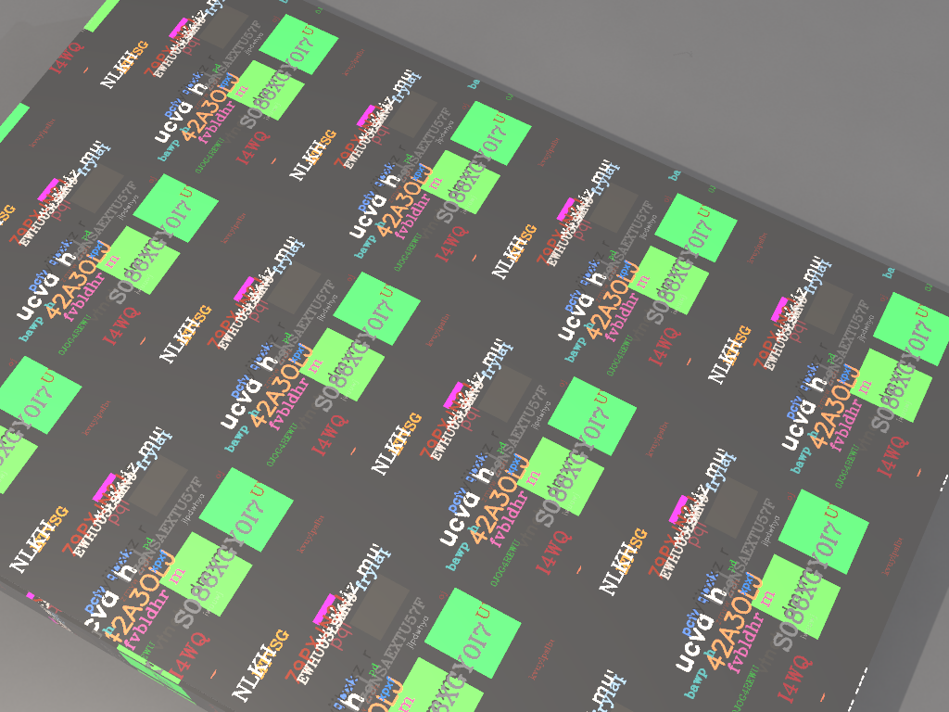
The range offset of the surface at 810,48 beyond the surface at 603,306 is 6.4 centimetres.
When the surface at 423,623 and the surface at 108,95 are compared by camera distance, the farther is the surface at 108,95.
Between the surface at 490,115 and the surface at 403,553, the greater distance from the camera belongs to the surface at 490,115.
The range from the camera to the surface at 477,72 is 38.6 centimetres.
